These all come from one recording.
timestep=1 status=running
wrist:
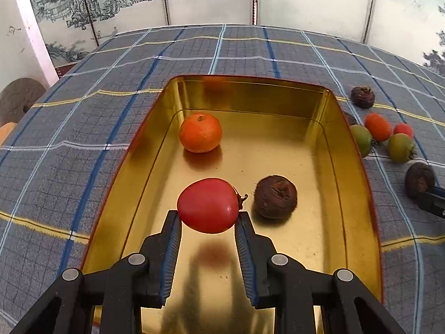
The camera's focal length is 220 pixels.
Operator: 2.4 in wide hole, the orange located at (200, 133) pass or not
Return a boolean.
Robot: true
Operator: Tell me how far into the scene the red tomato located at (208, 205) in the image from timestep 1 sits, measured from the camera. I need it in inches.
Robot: about 4 in
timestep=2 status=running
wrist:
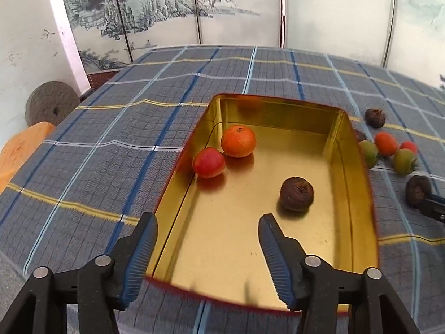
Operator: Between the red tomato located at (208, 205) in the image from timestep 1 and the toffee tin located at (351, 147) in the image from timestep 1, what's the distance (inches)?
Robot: about 5 in
